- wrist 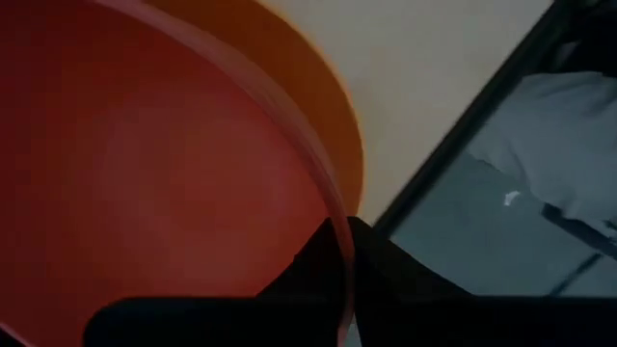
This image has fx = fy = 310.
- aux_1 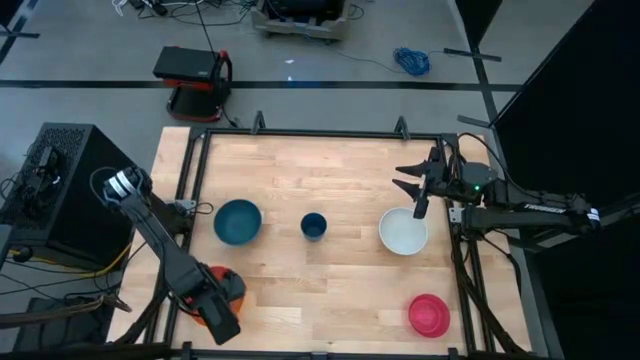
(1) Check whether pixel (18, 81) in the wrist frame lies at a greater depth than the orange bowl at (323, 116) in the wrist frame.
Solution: Nope.
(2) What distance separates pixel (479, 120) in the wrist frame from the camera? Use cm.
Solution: About 22.0 cm from the camera.
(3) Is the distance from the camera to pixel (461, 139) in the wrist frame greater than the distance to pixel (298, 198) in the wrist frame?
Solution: Yep.
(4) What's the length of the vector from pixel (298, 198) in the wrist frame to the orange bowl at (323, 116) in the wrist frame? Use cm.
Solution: Best guess: 7.6 cm.
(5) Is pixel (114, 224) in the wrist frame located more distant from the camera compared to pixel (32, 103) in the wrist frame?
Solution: Yep.
